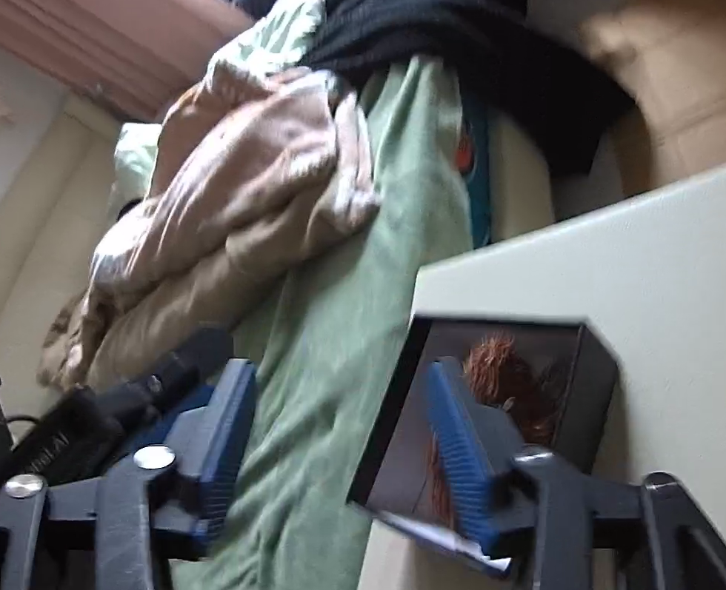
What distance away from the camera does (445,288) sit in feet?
1.069

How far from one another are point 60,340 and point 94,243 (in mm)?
696

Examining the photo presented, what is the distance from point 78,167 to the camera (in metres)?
1.929

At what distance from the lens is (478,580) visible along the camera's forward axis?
205mm

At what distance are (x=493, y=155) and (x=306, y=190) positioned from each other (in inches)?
11.86

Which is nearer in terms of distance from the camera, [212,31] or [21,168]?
[212,31]

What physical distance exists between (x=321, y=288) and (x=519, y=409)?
27.7 cm

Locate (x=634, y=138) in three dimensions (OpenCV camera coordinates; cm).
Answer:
(52.4, -28.4, 72.4)

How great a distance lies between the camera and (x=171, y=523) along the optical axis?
64 millimetres

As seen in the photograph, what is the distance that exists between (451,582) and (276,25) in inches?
46.79

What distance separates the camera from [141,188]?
3.418 ft

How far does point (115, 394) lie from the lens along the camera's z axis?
0.128m

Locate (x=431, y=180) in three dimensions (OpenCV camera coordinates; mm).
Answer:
(69, -112, 440)

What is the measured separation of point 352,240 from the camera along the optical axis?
45.0 centimetres

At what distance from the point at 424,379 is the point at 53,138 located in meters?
2.440

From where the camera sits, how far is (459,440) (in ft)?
0.280

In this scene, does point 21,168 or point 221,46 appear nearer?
point 221,46

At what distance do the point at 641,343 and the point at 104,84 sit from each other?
7.732 ft

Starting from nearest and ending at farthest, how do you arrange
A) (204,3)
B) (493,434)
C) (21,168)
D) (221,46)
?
(493,434) → (204,3) → (221,46) → (21,168)

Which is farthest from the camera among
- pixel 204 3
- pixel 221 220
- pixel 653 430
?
pixel 204 3

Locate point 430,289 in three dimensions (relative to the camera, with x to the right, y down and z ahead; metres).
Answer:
(0.050, -0.003, 0.336)

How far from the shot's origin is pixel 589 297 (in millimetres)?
237

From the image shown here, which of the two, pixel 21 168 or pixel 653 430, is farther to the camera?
pixel 21 168
